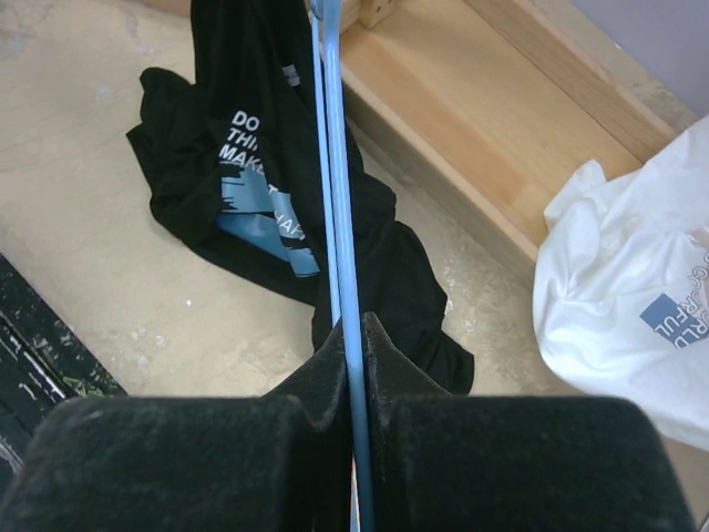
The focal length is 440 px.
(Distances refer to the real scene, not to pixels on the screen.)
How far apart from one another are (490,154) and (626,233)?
0.166 metres

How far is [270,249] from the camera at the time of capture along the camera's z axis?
429 millimetres

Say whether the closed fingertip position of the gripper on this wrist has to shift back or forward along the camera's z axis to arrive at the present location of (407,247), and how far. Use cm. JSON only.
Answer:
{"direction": "forward", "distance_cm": 26.8}

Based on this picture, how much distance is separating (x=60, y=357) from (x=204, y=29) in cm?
33.6

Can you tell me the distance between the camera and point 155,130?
0.444 meters

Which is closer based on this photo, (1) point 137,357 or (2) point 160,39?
(1) point 137,357

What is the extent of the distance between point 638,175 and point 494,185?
0.156 m

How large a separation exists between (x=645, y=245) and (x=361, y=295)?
0.284 metres

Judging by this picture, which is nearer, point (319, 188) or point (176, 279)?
point (319, 188)

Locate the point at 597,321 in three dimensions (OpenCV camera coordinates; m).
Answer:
(0.215, 0.046, 0.394)

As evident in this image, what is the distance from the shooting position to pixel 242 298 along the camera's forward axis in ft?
1.441

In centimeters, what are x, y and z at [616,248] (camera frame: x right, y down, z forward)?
(24.9, -2.2, 42.2)

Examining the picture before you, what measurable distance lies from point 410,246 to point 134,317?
0.915 ft

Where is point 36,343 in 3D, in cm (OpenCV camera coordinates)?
(-31.9, 7.0, 42.0)

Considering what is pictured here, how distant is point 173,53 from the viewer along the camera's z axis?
0.488 meters

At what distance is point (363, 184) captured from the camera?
37.8cm

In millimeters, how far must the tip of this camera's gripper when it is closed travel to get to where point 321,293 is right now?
252

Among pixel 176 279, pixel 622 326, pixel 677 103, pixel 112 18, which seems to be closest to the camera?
pixel 622 326

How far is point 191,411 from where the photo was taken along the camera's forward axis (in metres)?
0.034

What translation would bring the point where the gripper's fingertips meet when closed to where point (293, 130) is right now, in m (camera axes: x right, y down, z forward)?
(-0.054, -0.130, 0.200)

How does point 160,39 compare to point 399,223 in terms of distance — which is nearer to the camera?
point 399,223

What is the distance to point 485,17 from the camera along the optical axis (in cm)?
53.2

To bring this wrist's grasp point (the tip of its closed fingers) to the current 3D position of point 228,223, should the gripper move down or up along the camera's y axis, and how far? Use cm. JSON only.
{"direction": "up", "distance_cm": 6.3}

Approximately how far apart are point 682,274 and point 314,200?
1.167 ft

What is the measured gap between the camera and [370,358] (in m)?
0.099

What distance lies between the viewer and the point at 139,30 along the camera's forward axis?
19.28 inches

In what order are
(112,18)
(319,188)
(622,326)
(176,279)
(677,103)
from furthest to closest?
(677,103)
(112,18)
(176,279)
(622,326)
(319,188)
